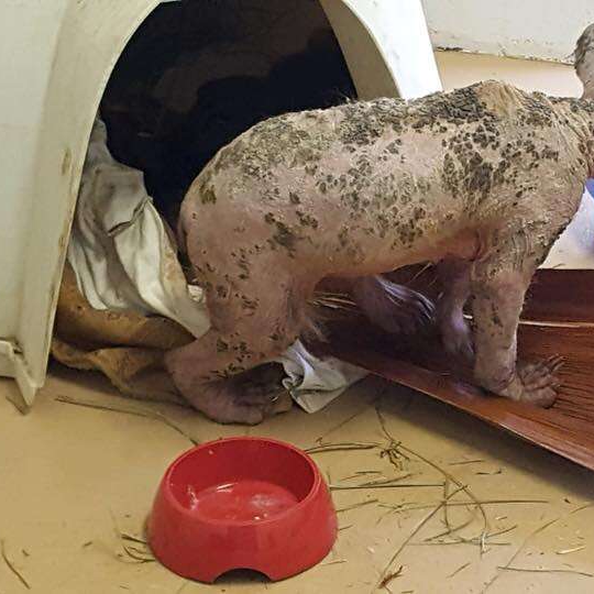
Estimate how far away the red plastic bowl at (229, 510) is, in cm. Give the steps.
Edges: (145, 518), (337, 518)
Physical span ≈ 29.6 cm
Span in the image = 337 − 145 = 192 px
Focal length ≈ 1180 px
Depth = focal length × physical span ÷ span in the image = 1180 × 29.6 ÷ 192 = 181.9 cm
